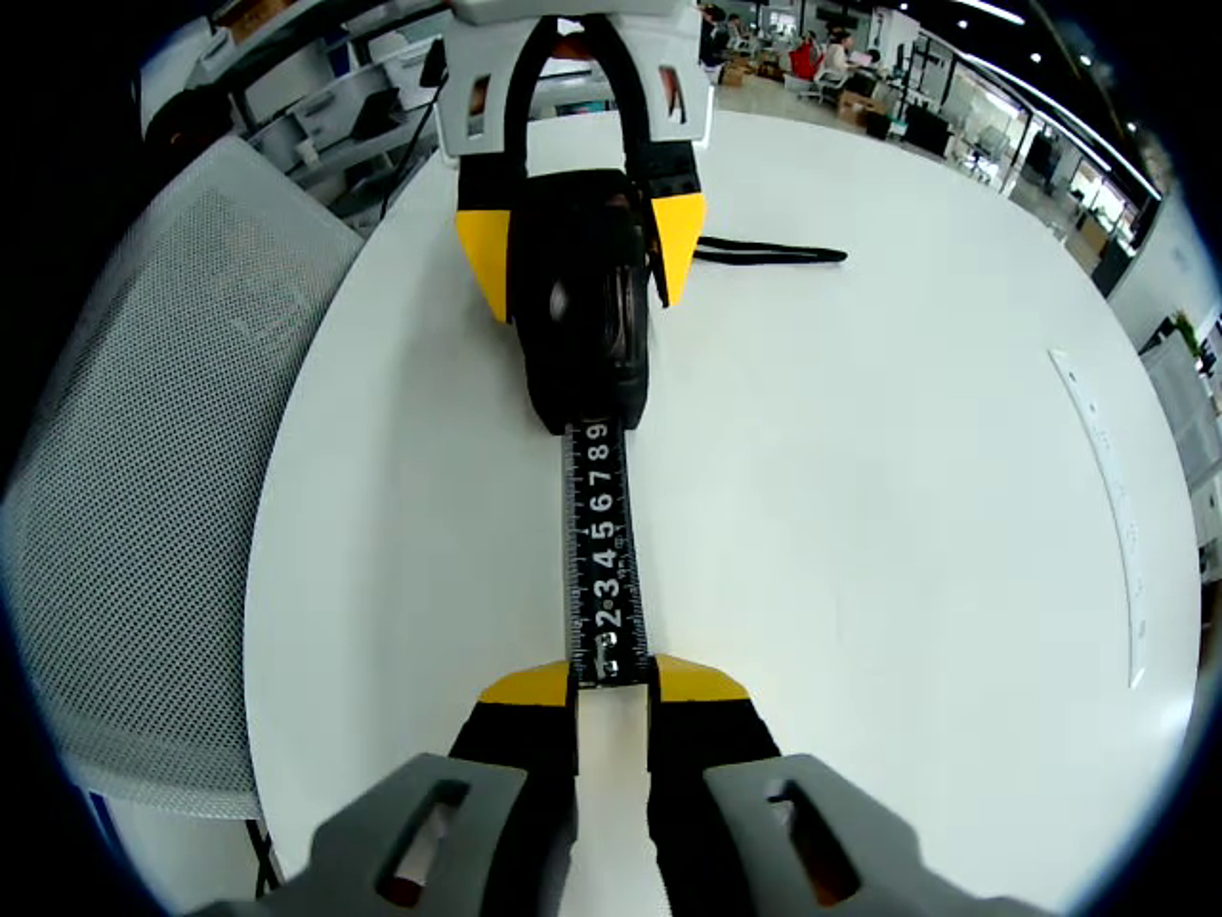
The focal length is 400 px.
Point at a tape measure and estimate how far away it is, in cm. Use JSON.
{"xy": [608, 648], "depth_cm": 11.6}
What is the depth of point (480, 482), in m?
0.156
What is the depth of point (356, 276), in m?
0.234
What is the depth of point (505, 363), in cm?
18.0
